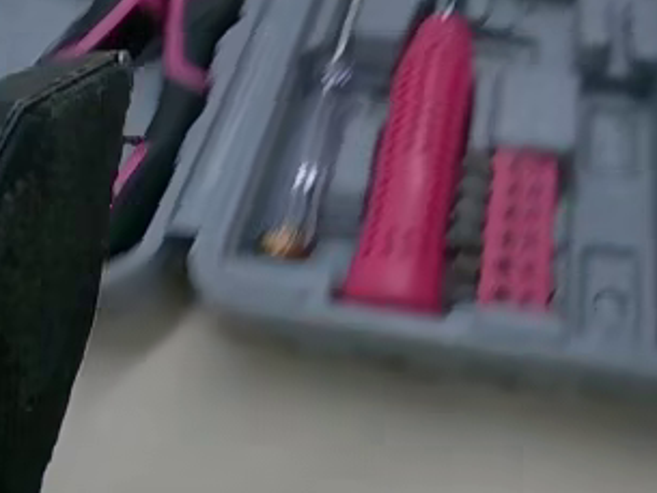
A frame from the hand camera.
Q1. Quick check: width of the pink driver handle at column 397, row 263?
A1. 0.022 m.

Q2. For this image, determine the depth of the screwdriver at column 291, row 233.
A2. 0.208 m.

